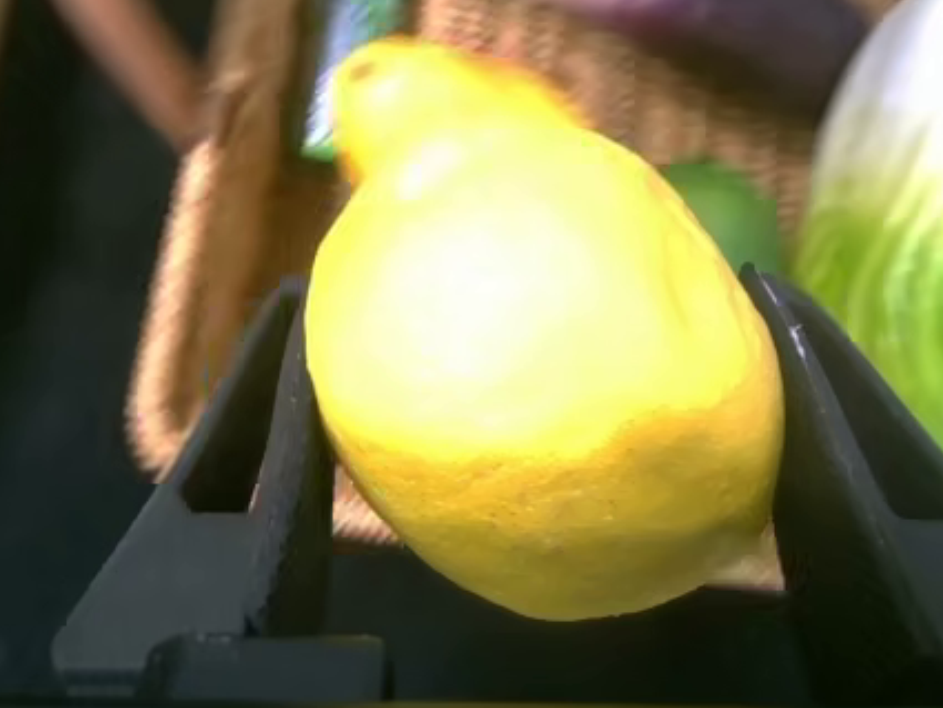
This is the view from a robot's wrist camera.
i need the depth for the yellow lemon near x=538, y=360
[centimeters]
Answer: Around 8.5 cm
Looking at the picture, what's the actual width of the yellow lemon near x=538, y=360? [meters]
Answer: Around 0.067 m
